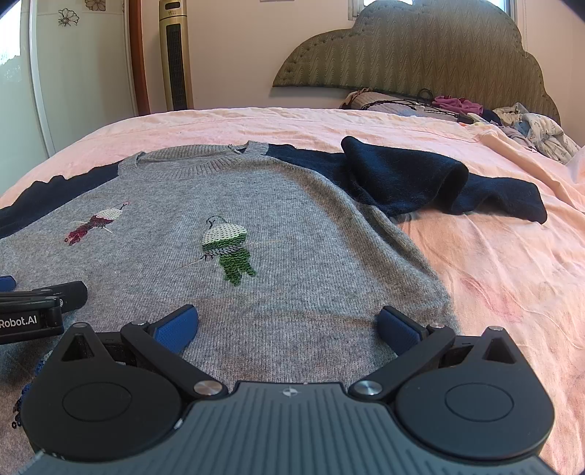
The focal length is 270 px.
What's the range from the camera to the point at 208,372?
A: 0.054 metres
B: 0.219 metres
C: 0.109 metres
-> C
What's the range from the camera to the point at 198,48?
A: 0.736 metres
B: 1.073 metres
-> B
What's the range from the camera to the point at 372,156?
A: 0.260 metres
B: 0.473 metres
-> A
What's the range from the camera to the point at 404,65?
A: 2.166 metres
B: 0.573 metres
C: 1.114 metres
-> C
